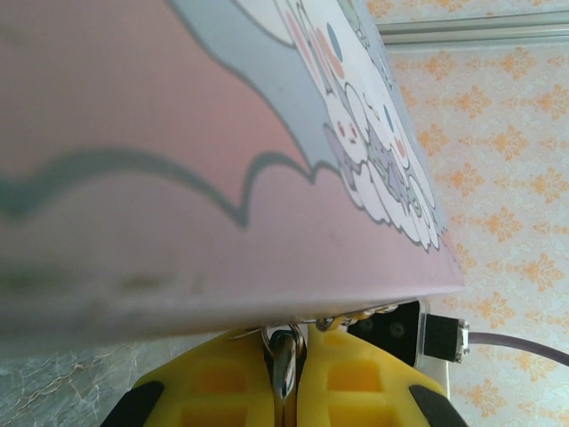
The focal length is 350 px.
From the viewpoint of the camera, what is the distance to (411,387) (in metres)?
0.06

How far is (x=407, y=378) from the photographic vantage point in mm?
65

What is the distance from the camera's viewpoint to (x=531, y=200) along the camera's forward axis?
574 millimetres

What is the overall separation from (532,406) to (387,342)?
533 millimetres

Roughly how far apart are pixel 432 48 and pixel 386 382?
72.7cm

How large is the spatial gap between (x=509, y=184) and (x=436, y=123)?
0.16 metres

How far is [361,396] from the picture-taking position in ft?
0.20

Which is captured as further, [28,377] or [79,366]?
[79,366]

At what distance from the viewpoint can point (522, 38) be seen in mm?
594

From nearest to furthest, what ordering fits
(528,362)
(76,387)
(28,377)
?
(28,377) → (76,387) → (528,362)

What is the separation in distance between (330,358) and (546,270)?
64.1cm

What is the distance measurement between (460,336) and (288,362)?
0.499 feet

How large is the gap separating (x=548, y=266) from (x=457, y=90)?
336 mm

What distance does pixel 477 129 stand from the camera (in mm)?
612

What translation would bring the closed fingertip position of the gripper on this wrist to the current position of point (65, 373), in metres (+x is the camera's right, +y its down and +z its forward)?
(-0.091, 0.032, 0.051)

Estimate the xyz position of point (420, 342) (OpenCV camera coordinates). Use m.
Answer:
(0.076, 0.070, 0.189)

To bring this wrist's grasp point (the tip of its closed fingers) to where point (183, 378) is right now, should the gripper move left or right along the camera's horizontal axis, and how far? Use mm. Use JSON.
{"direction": "left", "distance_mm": 19}

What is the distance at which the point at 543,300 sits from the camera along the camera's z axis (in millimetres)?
553

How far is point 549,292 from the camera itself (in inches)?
21.70

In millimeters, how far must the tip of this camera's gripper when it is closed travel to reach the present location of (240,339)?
17

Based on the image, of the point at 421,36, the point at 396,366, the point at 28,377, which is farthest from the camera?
the point at 421,36

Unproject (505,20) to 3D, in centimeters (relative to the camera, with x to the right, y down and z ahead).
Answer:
(38.4, -33.0, 59.0)

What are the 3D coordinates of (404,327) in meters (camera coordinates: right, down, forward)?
(0.068, 0.062, 0.192)

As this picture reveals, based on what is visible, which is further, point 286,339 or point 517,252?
point 517,252

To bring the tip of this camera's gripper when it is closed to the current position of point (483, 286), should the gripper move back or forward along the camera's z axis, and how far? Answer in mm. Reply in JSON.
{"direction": "forward", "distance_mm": 488}

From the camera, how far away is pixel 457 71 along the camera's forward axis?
0.63 meters

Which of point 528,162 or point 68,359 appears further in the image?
point 528,162
